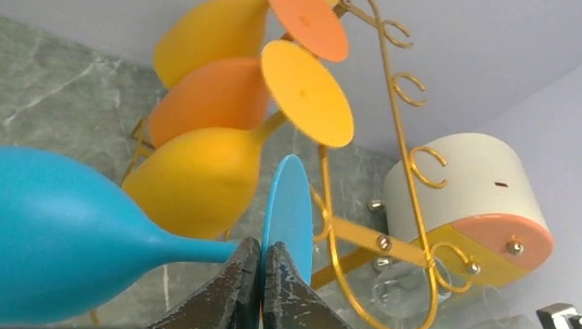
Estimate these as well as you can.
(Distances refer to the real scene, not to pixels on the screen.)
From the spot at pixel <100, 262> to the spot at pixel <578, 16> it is 33.2 inches.
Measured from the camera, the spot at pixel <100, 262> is 6.8 inches away.
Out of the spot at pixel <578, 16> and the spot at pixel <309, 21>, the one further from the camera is the spot at pixel <578, 16>.
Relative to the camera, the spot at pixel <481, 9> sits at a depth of 28.2 inches.
